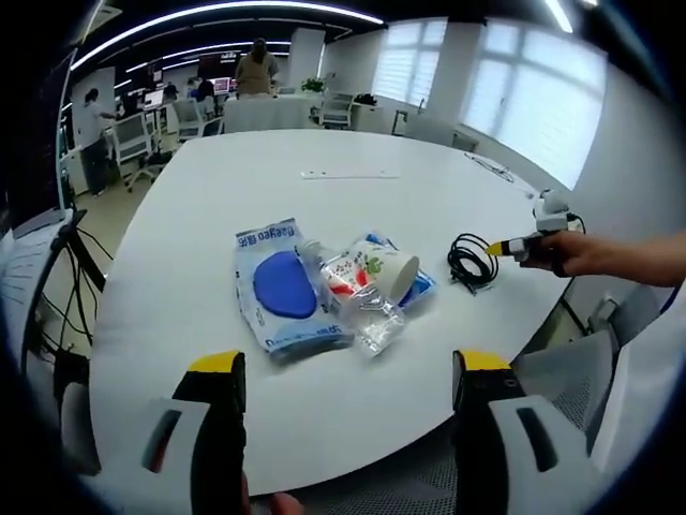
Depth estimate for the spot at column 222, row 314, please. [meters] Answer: 0.25 m
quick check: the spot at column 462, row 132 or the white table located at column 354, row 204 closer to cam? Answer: the white table located at column 354, row 204
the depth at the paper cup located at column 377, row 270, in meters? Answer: 0.27 m
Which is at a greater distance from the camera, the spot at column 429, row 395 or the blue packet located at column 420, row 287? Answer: the blue packet located at column 420, row 287
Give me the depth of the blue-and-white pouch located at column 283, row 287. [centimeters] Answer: 28 cm
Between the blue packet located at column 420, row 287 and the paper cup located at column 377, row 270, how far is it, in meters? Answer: 0.08 m
